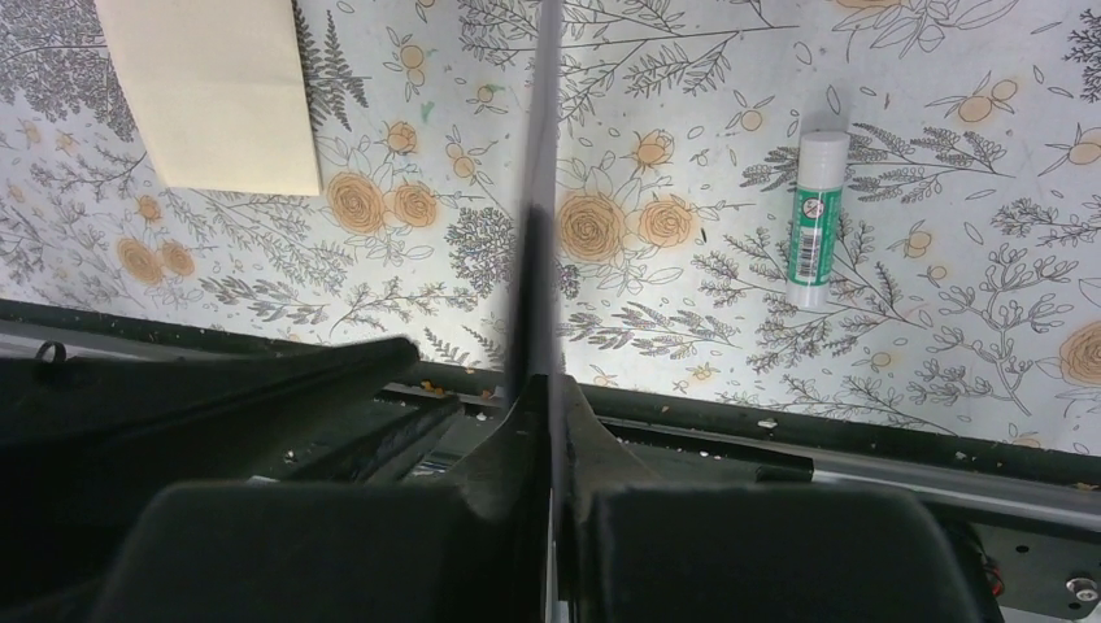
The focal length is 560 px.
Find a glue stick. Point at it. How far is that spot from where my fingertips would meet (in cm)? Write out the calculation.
Where the fingertips would meet: pixel (552, 387), depth ≈ 14.9 cm
Glue stick: pixel (823, 146), depth ≈ 24.1 cm
Ahead = object depth - fingertip depth = 24.1 - 14.9 = 9.2 cm
Right of the fingertips ≈ 11.7 cm
Down from the fingertips ≈ -9.3 cm
Straight-line distance = √(ahead² + right² + down²) = √(9.2² + 11.7² + (-9.3)²) = 17.6 cm
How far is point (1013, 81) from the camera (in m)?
0.226
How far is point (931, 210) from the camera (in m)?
0.258
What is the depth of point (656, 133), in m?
0.275
